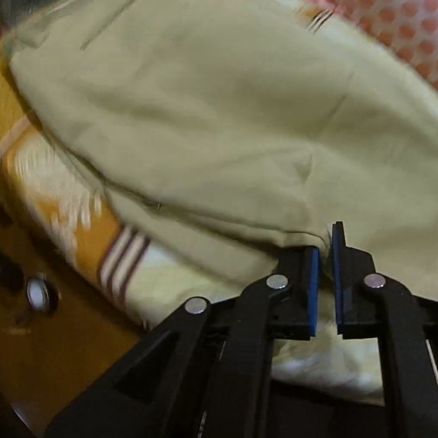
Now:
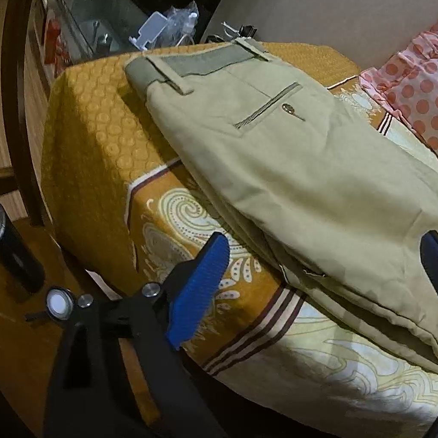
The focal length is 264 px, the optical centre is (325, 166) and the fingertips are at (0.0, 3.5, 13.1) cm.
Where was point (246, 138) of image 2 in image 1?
[87, 60]
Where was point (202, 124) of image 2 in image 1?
[46, 67]
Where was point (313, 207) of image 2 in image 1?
[164, 118]
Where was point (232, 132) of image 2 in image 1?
[75, 61]
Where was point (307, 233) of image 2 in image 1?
[144, 155]
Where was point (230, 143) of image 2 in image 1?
[67, 74]
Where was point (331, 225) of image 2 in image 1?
[189, 138]
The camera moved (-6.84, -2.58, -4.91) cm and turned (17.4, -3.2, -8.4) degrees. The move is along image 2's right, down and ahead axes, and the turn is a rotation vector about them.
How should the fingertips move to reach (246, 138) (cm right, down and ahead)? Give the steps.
In image 1: (87, 60)
Lens distortion: too large to triangulate
Depth: about 16.5 cm
Right of the camera: about -5.1 cm
Down from the camera: about -1.8 cm
From the fingertips = (right, down, depth) - fingertips = (-5.1, -1.8, 16.5) - (0.0, 3.5, 13.1) = (-5.1, -5.3, 3.4) cm
Would the fingertips close on that exact spot? no
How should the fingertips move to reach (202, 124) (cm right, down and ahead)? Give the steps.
In image 1: (46, 67)
Lens distortion: too large to triangulate
Depth: about 14.9 cm
Right of the camera: about -7.6 cm
Down from the camera: about -2.6 cm
From the fingertips = (right, down, depth) - fingertips = (-7.6, -2.6, 14.9) - (0.0, 3.5, 13.1) = (-7.6, -6.1, 1.8) cm
Would the fingertips close on that exact spot? no
